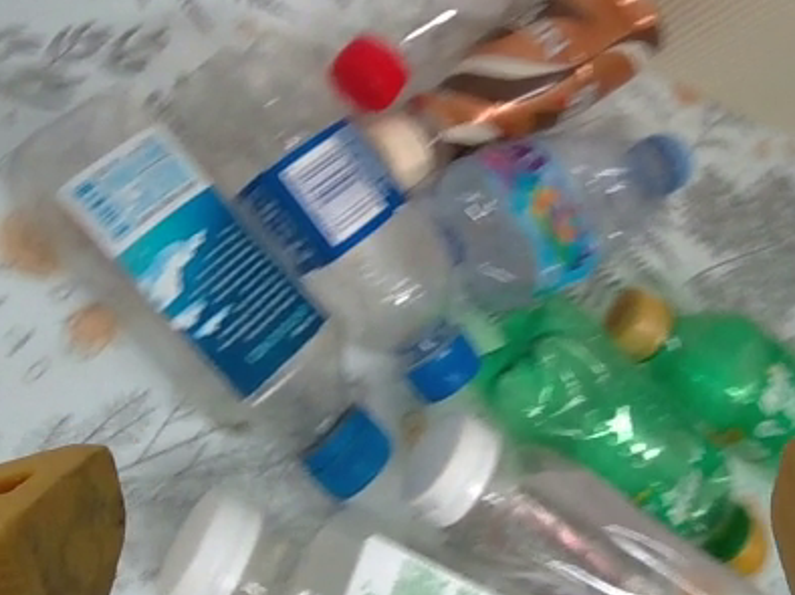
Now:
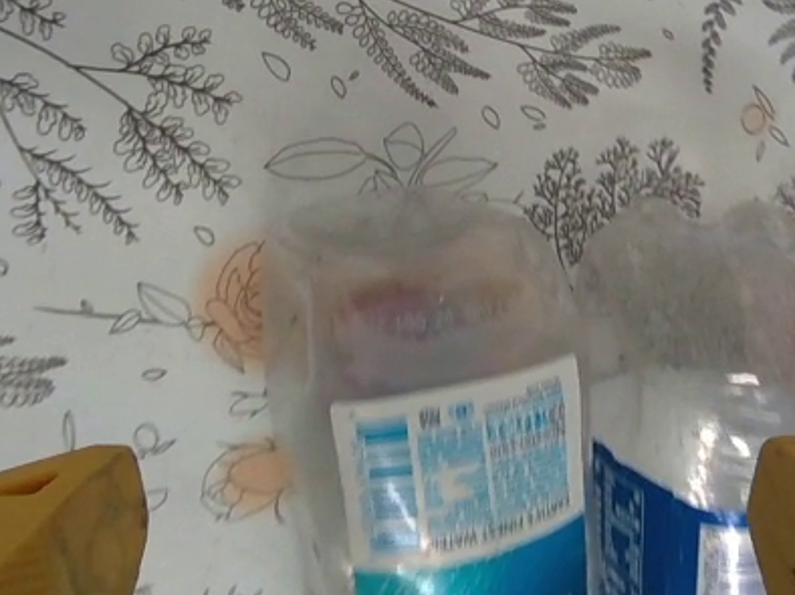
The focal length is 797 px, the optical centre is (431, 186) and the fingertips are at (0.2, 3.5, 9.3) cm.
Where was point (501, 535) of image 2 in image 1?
[170, 203]
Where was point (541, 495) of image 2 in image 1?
[180, 181]
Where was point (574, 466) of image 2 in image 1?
[188, 164]
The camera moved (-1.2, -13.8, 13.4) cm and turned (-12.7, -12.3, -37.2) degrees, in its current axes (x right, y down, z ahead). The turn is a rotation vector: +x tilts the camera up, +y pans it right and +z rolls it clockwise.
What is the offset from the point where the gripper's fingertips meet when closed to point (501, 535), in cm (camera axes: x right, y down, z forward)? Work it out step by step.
In image 1: (170, 203)
Lens distortion: small
Corrected for the turn = (170, 203) rotated by (12.7, 12.3, 37.2) degrees = (430, -70)
Disparity in y = -70 − 535 = -605 px
Pixels from centre = -70 − 186 = -256 px
Depth = (focal length × move down − pixels from centre × move ahead) / disparity = (797 × (-13.8) − (-256) × 13.4) / (-605) = (-10998.6 − (-3430.4)) / (-605) = -7568.2 / (-605) = 12.5 cm
Right of the camera = (x − centre x) × depth / focal length = (501 − 431) × 12.5 / 797 = 1.1 cm
Down from the camera = (y − centre y) × depth / focal length = (535 − 186) × 12.5 / 797 = 5.5 cm
From the fingertips = (right, down, depth) − fingertips = (1.1, 5.5, 12.5) − (0.2, 3.5, 9.3) = (0.9, 2.0, 3.2) cm
Is that point where the fingertips would close? no
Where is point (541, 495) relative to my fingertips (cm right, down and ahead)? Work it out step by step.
In image 1: (180, 181)
Lens distortion: small
Corrected for the turn = (180, 181) rotated by (12.7, 12.3, 37.2) degrees = (451, -83)
Disparity in y = -83 − 495 = -578 px
Pixels from centre = -83 − 186 = -269 px
Depth = (focal length × move down − pixels from centre × move ahead) / disparity = (797 × (-13.8) − (-269) × 13.4) / (-578) = (-10998.6 − (-3604.6)) / (-578) = -7394 / (-578) = 12.8 cm
Right of the camera = (x − centre x) × depth / focal length = (541 − 431) × 12.8 / 797 = 1.8 cm
Down from the camera = (y − centre y) × depth / focal length = (495 − 186) × 12.8 / 797 = 5.0 cm
From the fingertips = (right, down, depth) − fingertips = (1.8, 5.0, 12.8) − (0.2, 3.5, 9.3) = (1.6, 1.5, 3.5) cm
Is that point where the fingertips would close? no
